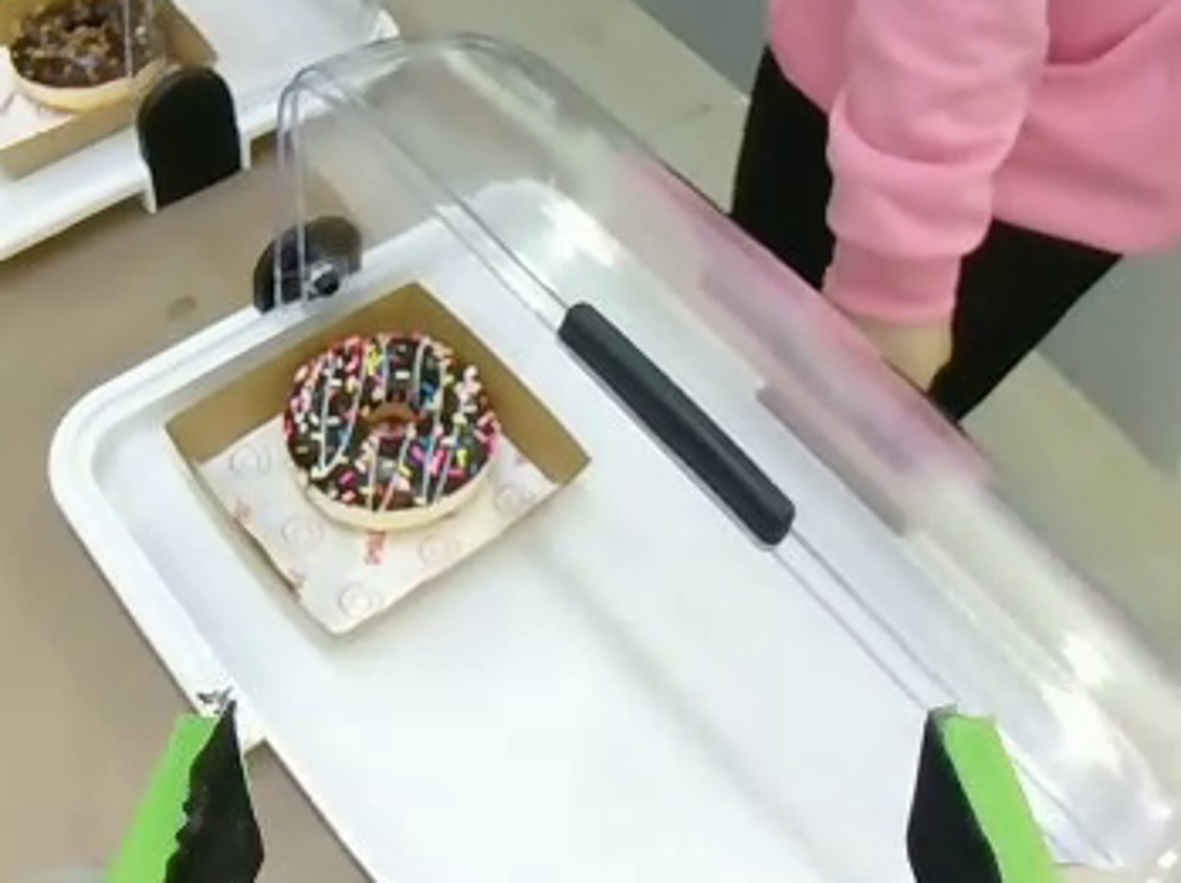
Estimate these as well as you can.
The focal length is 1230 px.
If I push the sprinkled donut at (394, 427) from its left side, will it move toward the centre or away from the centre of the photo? Toward the centre.
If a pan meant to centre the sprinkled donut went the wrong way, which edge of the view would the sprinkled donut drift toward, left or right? Left.
